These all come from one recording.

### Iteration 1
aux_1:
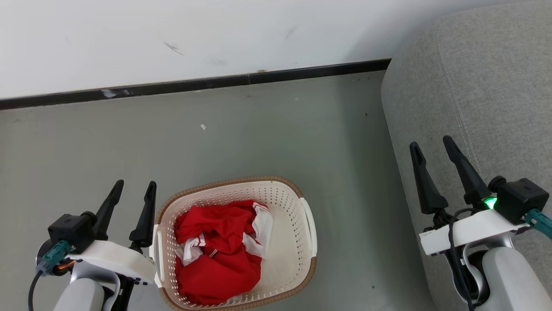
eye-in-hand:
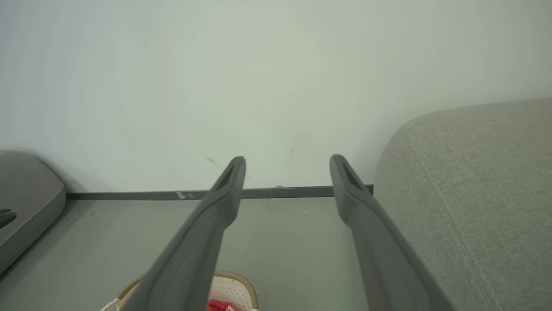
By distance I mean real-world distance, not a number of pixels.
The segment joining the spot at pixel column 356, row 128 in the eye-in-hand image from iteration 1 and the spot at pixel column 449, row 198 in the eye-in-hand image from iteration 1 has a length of 31.0 centimetres.
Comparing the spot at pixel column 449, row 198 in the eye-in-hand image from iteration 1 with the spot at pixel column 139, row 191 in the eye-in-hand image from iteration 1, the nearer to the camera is the spot at pixel column 449, row 198 in the eye-in-hand image from iteration 1.

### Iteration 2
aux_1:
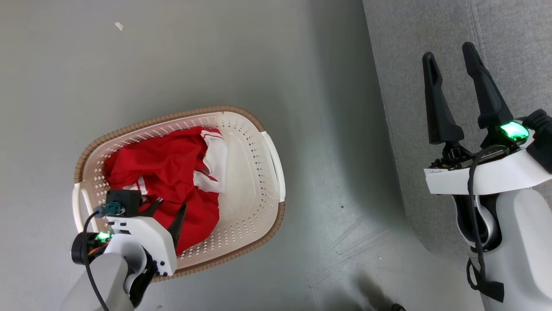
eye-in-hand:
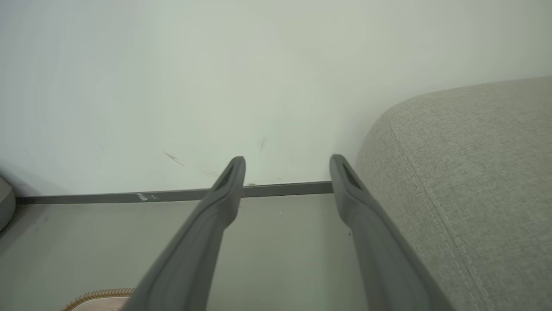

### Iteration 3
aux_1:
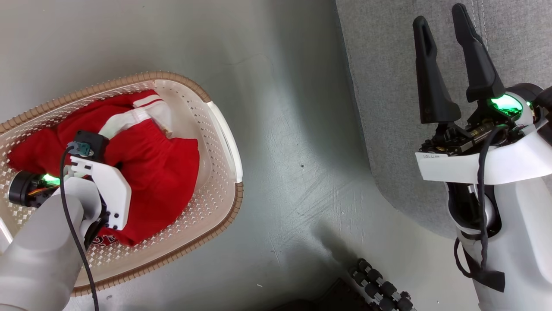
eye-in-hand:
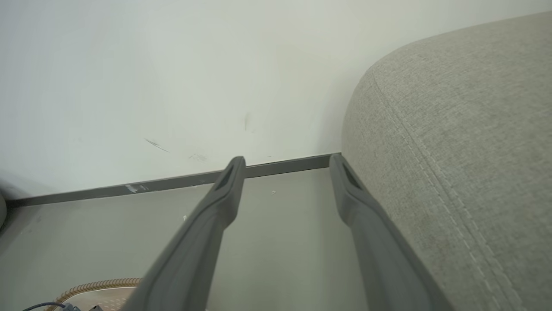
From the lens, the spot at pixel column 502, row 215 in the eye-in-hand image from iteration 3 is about 9.9 centimetres away.
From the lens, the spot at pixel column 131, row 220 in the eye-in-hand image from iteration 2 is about 67.4 centimetres away.
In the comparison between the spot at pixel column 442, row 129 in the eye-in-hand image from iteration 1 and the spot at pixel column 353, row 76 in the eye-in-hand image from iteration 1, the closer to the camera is the spot at pixel column 442, row 129 in the eye-in-hand image from iteration 1.
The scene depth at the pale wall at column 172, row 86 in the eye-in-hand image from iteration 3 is 43.1 centimetres.
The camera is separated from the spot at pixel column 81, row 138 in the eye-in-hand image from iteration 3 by 54.8 centimetres.
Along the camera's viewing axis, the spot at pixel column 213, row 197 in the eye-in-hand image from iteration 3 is 8.3 centimetres out.
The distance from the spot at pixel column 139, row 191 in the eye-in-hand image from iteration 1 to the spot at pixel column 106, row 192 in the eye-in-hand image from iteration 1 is 18.9 centimetres.
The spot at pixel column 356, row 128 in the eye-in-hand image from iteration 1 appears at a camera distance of 51.5 centimetres.
